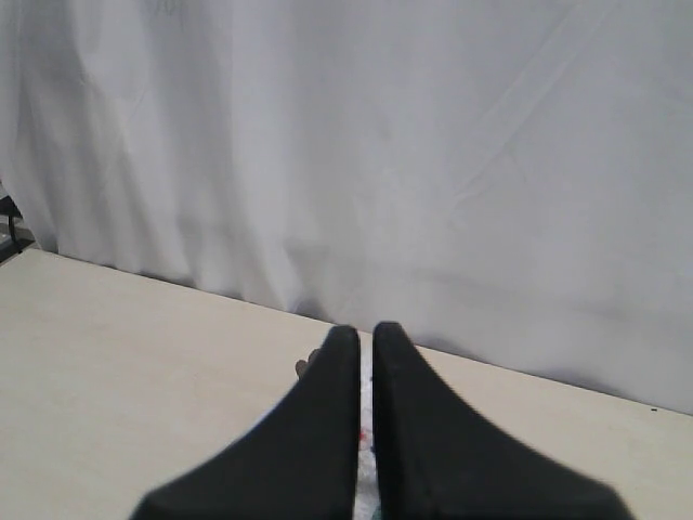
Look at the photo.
[request] How much distance separates the camera from pixel (406, 74)? Roughly is fine.
[reply] The depth is 56 centimeters.
[request] Answer this for the image: pixel (301, 472) closer to the camera than pixel (500, 150)?
[reply] yes
[request] the white curtain at (455, 163) or pixel (329, 298) nearer to camera
[reply] The white curtain at (455, 163).
[request] For pixel (364, 322) and pixel (184, 27), how much farther from the camera is the first? Roughly is fine.
[reply] Around 14 centimeters deeper.
[request] Estimate the camera's range to pixel (375, 83). Roughly is fine.
[reply] Pixel (375, 83) sits about 58 centimeters away.
[request] Can you estimate how far the white curtain at (455, 163) is from pixel (500, 150)? Roughly is fine.
[reply] Around 5 centimeters, point to point.
[request] In the actual world, pixel (329, 298) is how far from pixel (364, 322)? Roughly is fine.
[reply] Best guess: 6 centimeters.
